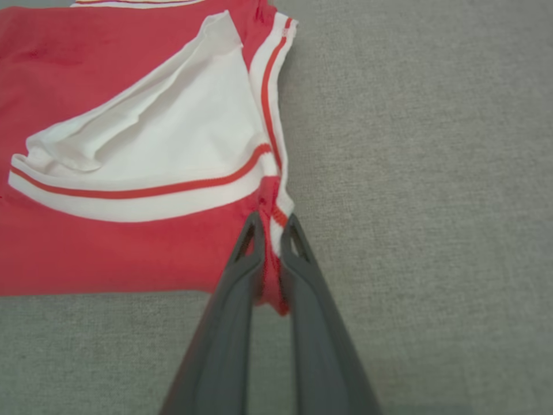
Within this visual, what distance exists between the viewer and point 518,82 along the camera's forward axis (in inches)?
6.44

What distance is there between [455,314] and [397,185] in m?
0.067

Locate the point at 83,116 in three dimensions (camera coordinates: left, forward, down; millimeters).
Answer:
(111, 160, -53)

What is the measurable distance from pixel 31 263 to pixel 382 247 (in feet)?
0.604

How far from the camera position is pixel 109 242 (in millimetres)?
146

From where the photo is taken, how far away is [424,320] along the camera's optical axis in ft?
0.421

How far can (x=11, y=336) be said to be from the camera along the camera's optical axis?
14.3 cm

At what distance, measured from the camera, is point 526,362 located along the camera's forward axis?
0.119m

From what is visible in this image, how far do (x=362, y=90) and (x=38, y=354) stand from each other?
8.99 inches

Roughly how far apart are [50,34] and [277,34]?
0.176m

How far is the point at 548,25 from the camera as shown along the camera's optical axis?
17.9 centimetres

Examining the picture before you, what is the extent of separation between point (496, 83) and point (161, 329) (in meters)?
0.234

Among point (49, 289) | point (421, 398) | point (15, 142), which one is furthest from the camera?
point (15, 142)

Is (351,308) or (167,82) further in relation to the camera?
(167,82)

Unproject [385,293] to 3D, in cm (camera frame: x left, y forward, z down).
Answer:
(-5.2, 13.3, 4.0)

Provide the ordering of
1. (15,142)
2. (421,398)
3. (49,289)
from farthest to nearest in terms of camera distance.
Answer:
(15,142), (49,289), (421,398)

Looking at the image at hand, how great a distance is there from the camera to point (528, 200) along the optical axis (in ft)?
0.459

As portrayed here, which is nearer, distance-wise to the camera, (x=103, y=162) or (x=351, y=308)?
(x=351, y=308)

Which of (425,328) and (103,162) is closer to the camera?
(425,328)

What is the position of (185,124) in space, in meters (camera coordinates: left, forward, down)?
(0.051, 0.159, -0.047)

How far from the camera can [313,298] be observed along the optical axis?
69 mm

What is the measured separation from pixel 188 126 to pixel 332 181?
86 millimetres

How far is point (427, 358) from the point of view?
0.124 metres
